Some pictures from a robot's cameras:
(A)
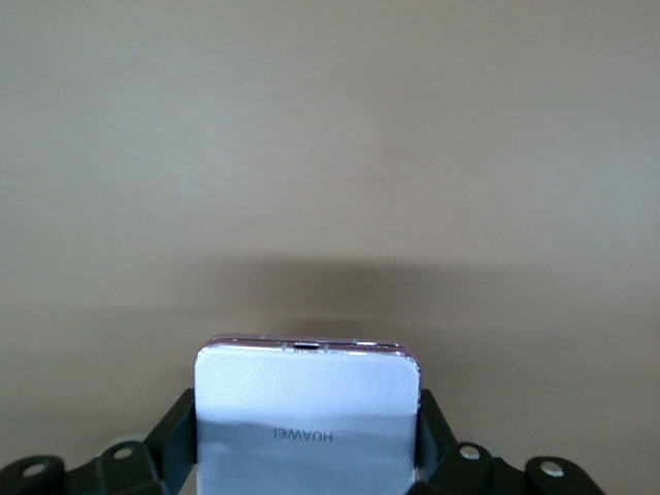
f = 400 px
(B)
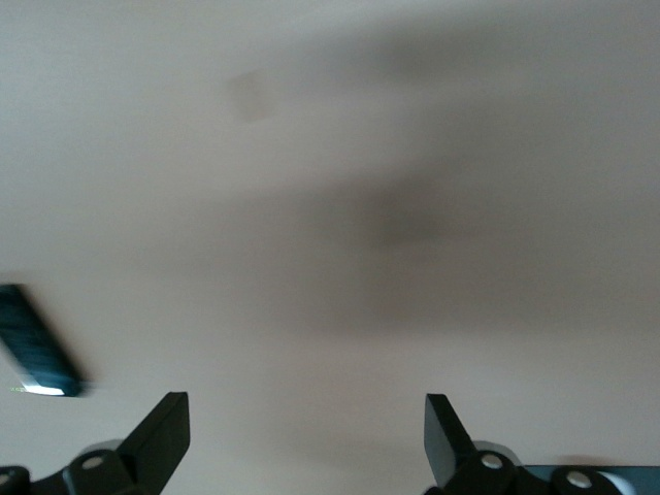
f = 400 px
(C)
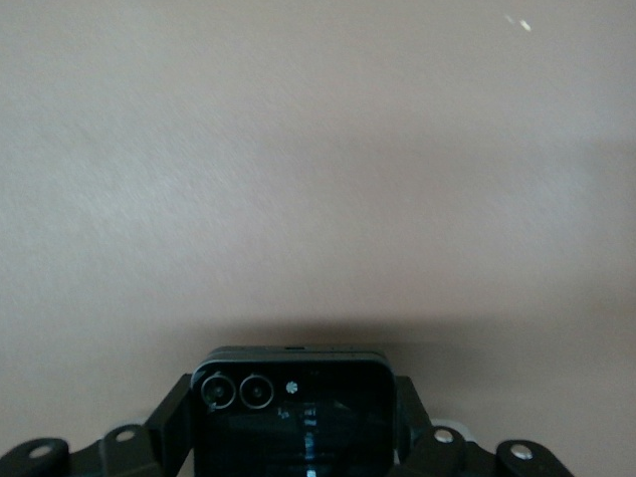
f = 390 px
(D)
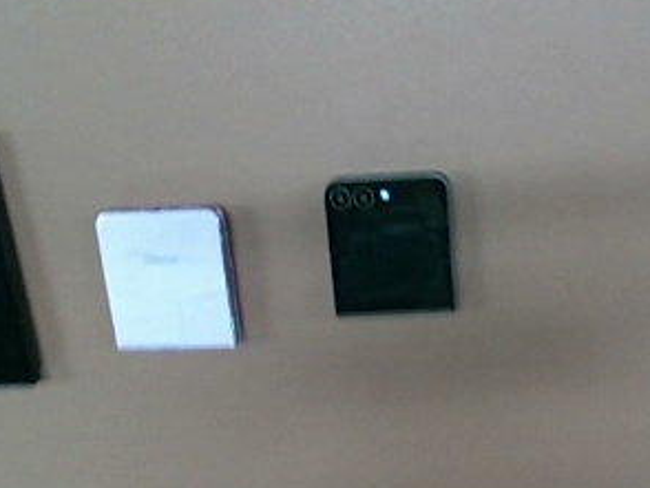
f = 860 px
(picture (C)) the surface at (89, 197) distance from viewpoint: 165 mm
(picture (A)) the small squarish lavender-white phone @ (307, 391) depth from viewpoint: 131 mm
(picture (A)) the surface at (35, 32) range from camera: 193 mm
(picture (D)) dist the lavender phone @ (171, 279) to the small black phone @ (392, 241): 133 mm
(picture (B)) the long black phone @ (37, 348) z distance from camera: 459 mm
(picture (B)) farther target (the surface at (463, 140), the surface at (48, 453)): the surface at (48, 453)
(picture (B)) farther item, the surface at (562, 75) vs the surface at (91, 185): the surface at (91, 185)
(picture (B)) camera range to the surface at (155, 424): 124 mm
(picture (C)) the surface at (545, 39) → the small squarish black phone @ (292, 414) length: 205 mm
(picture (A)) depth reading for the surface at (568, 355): 240 mm
